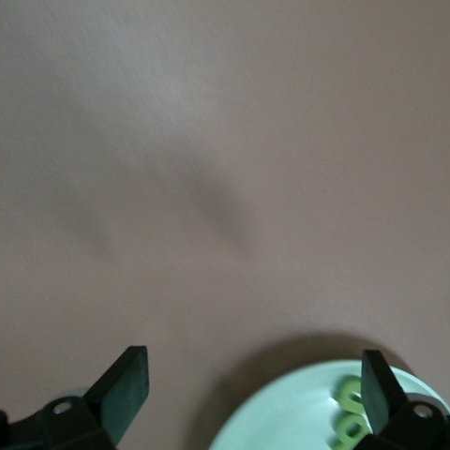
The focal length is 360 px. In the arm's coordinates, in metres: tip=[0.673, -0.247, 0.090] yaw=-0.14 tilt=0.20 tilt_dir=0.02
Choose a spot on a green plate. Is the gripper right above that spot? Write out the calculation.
Green plate: at (291, 414)
Spot straight below the gripper: (238, 309)
Offset right in the picture ≈ 0.036 m
Offset up in the picture ≈ -0.080 m
Picture right, in the arm's axes = (cos(yaw), sin(yaw)) = (cos(-0.14), sin(-0.14)) = (0.990, -0.140)
Picture up, in the arm's axes = (-sin(yaw), cos(yaw)) = (0.140, 0.990)
Move = offset right × picture right + offset up × picture up = 0.036 × (0.990, -0.140) + (-0.080) × (0.140, 0.990) = (0.024, -0.084) m
Goal = tip + move = (0.673, -0.247) + (0.024, -0.084) = (0.697, -0.331) m
Distance to move = √(0.024² + (-0.084)²) = 0.087 m
Lined up (within 0.02 m)? 0.087 ≥ 0.02, so no
